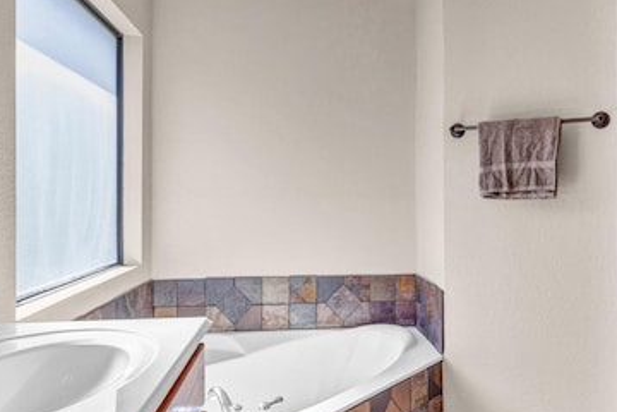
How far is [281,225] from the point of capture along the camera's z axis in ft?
9.38

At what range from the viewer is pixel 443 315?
2356 millimetres

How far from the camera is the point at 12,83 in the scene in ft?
4.83

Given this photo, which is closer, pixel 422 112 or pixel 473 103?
pixel 473 103

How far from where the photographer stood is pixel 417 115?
9.26 feet

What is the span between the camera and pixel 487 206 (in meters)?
2.23

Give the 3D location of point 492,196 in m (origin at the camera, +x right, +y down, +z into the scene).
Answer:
(0.78, -0.04, 2.17)

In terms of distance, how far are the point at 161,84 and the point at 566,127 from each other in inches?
78.5

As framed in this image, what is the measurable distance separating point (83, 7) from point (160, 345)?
5.42 feet

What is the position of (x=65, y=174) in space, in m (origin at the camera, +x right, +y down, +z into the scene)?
(-0.93, -0.12, 2.10)

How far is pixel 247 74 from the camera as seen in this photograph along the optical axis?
283 centimetres

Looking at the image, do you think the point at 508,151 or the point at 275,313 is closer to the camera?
the point at 508,151

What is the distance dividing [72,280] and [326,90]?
5.09 ft

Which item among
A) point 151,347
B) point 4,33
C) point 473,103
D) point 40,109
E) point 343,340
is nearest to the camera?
point 151,347

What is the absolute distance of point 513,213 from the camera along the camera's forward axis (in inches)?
85.6

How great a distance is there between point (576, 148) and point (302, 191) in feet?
4.55

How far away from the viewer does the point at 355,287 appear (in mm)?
2858

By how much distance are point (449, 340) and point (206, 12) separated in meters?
2.07

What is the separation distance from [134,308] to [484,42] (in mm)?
2011

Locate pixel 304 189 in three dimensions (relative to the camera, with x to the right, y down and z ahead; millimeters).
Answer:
(-15, -90, 2859)

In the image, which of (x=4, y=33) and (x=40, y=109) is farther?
(x=40, y=109)

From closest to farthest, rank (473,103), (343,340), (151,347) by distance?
(151,347)
(473,103)
(343,340)

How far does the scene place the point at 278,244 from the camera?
113 inches
